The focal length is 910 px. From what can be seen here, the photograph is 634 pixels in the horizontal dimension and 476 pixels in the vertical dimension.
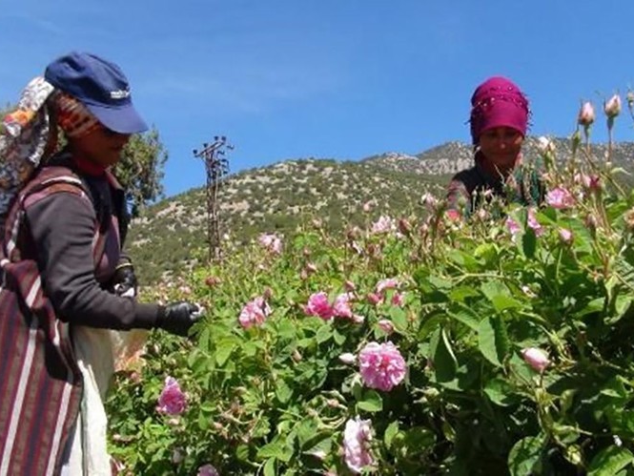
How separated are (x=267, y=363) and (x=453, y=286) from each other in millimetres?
778

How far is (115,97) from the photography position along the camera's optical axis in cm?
239

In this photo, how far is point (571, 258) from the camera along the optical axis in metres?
1.31

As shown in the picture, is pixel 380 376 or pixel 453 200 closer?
pixel 380 376

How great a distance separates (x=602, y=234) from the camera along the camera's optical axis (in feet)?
4.36

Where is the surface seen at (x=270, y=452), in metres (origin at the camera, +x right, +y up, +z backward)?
(-0.10, -0.44, -1.87)

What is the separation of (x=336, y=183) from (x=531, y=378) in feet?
122

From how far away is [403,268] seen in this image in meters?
2.28

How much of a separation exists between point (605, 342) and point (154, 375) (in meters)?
2.21

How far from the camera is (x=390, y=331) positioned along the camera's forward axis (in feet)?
5.62

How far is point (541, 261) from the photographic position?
139 cm

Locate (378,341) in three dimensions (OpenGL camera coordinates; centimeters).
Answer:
(12, -20, -178)

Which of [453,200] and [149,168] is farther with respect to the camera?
[149,168]

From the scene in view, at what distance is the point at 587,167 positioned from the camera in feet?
5.14

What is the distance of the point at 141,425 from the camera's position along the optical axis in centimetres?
307

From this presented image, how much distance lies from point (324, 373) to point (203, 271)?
3.05m

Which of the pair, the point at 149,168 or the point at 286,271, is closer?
the point at 286,271

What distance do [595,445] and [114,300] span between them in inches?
53.3

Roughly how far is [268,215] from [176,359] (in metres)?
31.7

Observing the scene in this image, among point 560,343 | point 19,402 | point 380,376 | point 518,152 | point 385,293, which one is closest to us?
point 560,343

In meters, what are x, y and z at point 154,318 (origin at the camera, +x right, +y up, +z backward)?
(-0.42, -0.21, -2.38)

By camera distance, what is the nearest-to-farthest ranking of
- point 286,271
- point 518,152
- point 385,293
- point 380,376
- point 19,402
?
point 380,376 < point 385,293 < point 19,402 < point 518,152 < point 286,271

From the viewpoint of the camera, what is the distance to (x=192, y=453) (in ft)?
7.81
